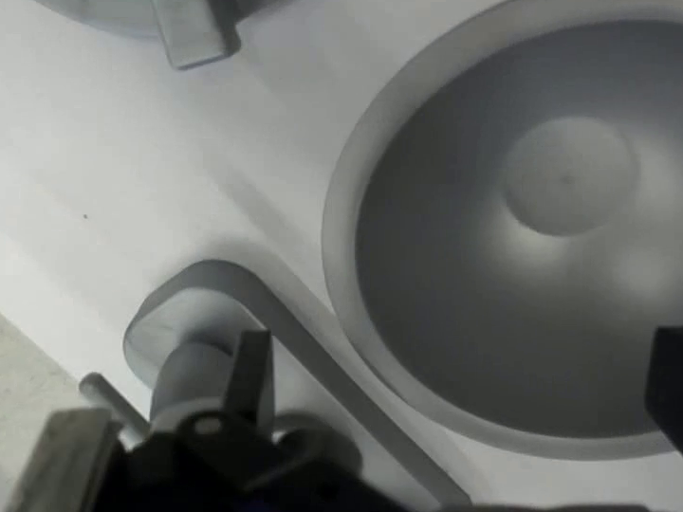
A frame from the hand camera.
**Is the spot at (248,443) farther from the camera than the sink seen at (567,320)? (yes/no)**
No.

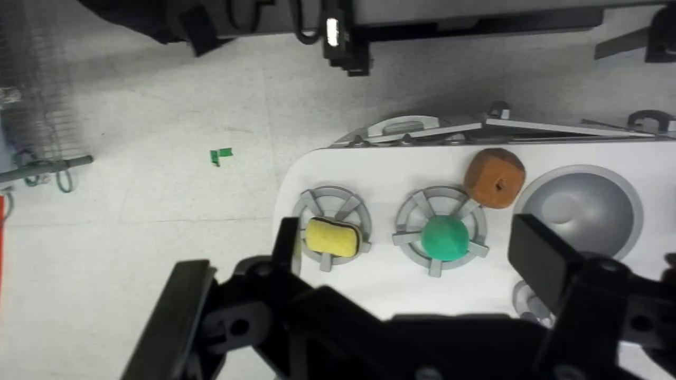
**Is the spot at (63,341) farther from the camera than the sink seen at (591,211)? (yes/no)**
Yes.

